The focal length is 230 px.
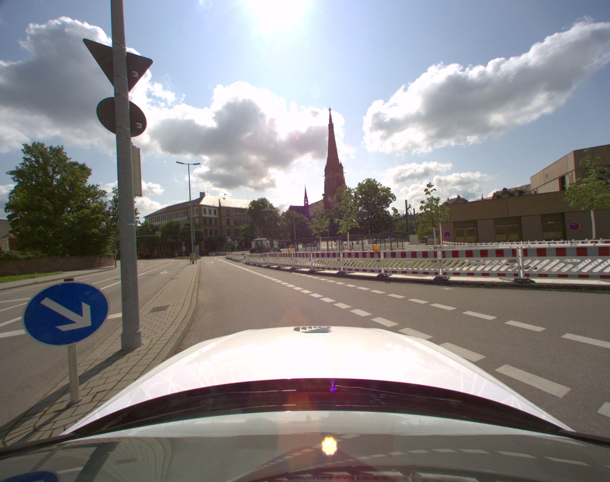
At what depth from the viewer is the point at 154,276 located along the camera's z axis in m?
16.1

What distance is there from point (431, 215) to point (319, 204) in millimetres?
10376

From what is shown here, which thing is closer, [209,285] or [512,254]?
[512,254]

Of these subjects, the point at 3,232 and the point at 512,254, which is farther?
the point at 3,232

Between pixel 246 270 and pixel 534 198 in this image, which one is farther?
pixel 534 198

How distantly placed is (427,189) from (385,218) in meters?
52.5

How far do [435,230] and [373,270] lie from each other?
938 cm

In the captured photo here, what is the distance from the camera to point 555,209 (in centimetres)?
1815

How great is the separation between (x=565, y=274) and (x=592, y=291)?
2.94ft

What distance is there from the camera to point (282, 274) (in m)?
12.7

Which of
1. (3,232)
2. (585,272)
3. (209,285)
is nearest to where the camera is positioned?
(585,272)

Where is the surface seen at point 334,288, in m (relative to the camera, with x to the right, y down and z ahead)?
(0.81, 1.58, 7.45)

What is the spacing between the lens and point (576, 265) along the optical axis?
794 centimetres

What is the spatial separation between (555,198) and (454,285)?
18.9 metres

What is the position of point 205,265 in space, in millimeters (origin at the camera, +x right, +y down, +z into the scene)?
(-10990, 2740, 24137)

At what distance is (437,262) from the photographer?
15440mm

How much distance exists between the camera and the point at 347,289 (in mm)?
7107

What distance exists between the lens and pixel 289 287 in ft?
27.0

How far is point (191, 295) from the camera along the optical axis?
6.90m

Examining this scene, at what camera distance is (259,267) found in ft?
60.9

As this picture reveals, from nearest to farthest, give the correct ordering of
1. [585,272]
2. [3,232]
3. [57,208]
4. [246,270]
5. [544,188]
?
[585,272]
[246,270]
[544,188]
[57,208]
[3,232]

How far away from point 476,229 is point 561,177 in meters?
8.00

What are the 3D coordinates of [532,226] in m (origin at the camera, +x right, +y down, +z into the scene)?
(18.41, -1.05, 18.83)
